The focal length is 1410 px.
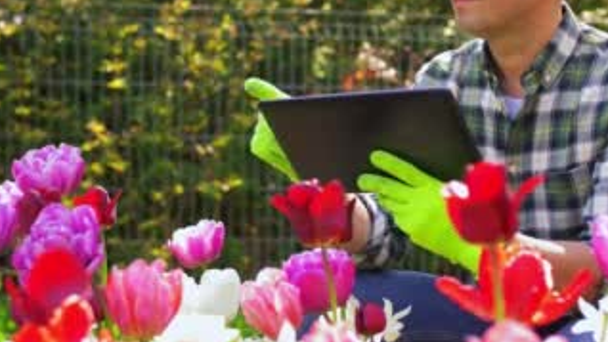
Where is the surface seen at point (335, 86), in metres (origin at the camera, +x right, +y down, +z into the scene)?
(0.16, -0.42, 6.97)

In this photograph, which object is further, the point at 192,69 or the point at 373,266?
the point at 192,69

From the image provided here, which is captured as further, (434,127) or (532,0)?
(532,0)

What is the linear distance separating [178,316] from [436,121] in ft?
2.40

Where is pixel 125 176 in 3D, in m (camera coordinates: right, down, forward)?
(-0.85, 0.03, 6.73)

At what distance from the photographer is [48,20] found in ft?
21.8

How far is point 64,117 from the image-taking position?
6.64 m

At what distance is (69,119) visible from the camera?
6681mm

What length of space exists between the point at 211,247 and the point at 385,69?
5.40 m

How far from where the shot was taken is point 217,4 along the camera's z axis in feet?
25.2

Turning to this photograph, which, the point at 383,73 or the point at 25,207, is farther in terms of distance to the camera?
the point at 383,73

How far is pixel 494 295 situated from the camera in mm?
1058

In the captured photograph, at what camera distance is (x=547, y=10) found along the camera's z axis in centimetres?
285

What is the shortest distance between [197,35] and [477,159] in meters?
4.86

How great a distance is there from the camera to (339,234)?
1.46 m

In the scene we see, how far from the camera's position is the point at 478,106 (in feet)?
9.88

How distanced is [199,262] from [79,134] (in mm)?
4989

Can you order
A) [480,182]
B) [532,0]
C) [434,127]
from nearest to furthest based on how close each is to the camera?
[480,182] < [434,127] < [532,0]

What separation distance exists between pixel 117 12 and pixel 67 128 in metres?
0.72

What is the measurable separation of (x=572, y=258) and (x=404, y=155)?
328mm

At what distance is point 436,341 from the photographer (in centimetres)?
276

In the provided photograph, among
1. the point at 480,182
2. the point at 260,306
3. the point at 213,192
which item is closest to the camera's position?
the point at 480,182

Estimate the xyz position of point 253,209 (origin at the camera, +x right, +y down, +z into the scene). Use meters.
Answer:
(-0.25, 0.18, 6.86)
